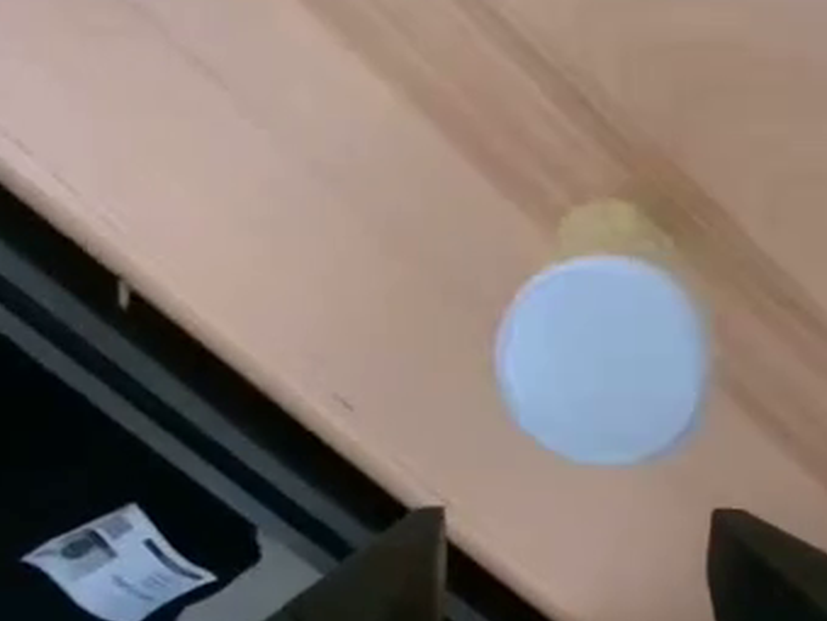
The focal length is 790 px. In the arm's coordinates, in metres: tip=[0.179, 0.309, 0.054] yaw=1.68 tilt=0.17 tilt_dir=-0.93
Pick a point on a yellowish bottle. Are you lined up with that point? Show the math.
Yellowish bottle: pixel (606, 356)
Where the gripper would land: (606, 361)
Offset right in the picture ≈ 0.001 m
Offset up in the picture ≈ 0.028 m
Picture right, in the arm's axes = (cos(yaw), sin(yaw)) = (cos(1.68), sin(1.68)) = (-0.109, 0.994)
Picture up, in the arm's axes = (-sin(yaw), cos(yaw)) = (-0.994, -0.109)
Move = offset right × picture right + offset up × picture up = 0.001 × (-0.109, 0.994) + 0.028 × (-0.994, -0.109) = (-0.028, -0.002) m
Target = tip + move = (0.179, 0.309) + (-0.028, -0.002) = (0.151, 0.307) m
Length of the move = √((-0.028)² + (-0.002)²) = 0.028 m
Lined up (within 0.02 m)? 0.028 ≥ 0.02, so no
